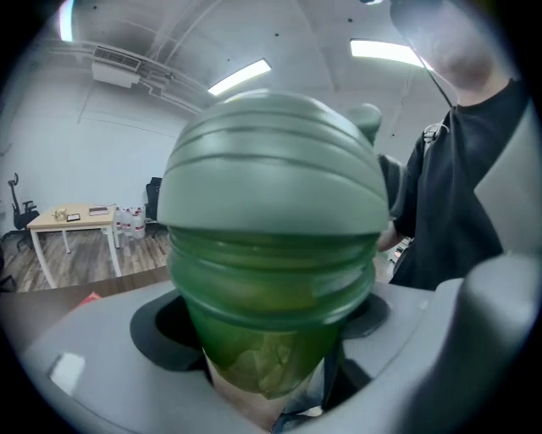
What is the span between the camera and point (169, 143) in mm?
2331

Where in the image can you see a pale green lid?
(271, 170)

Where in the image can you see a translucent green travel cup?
(269, 340)

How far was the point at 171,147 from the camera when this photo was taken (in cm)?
239.6

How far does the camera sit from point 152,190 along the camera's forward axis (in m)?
2.177

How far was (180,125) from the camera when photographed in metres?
2.359

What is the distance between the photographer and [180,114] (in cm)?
223.6

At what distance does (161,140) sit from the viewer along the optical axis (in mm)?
2148
